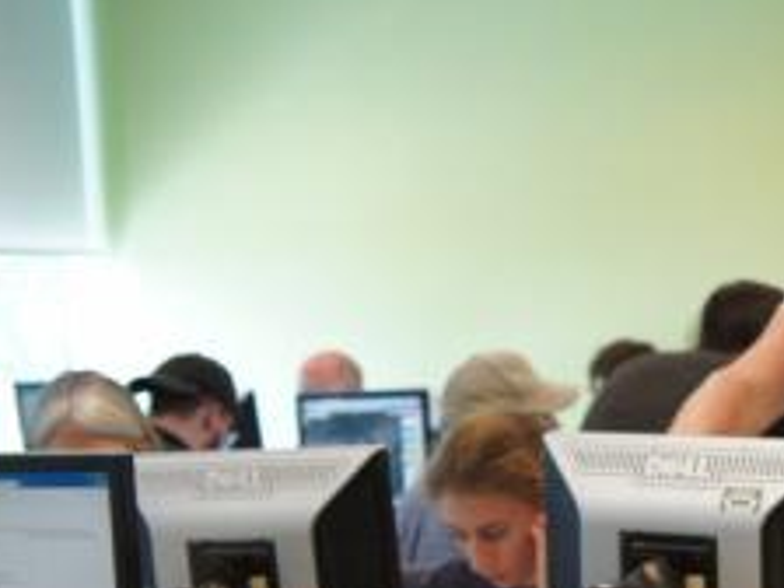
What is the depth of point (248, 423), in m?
6.09
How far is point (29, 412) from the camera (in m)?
6.73
